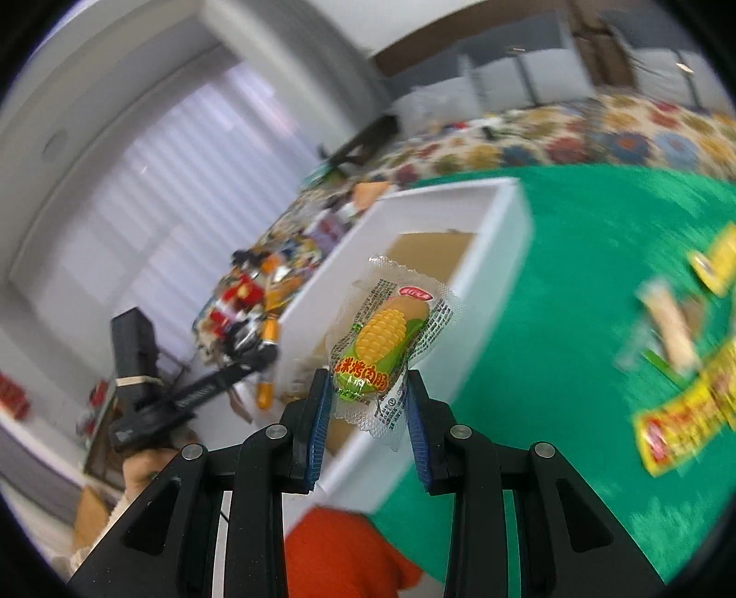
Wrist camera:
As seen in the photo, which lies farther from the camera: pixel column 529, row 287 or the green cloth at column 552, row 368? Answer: pixel column 529, row 287
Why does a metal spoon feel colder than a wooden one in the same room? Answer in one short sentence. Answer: Metal conducts heat away from your hand faster than wood does.
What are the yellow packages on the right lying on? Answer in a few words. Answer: A green surface
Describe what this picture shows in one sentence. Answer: A black gripper holds a wrapped snack with corn pictured on it, near a white box and a green surface with other packaged items, while a hand holds another device on the left.
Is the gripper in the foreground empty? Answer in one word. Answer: No
